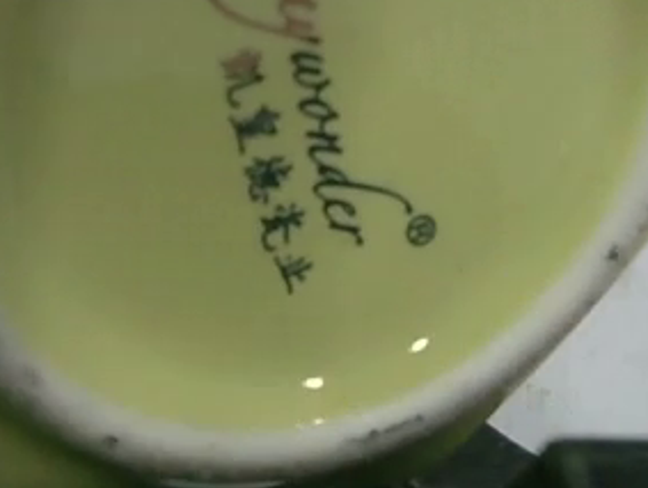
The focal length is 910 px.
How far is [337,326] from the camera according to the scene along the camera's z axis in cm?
6.1

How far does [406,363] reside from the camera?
0.202 feet

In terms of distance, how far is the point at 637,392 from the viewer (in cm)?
48.3

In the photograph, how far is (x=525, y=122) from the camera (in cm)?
6.4

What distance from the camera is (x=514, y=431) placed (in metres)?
0.47

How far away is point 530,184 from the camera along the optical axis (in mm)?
64

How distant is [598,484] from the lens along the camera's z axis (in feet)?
0.13

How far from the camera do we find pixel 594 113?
2.55 inches
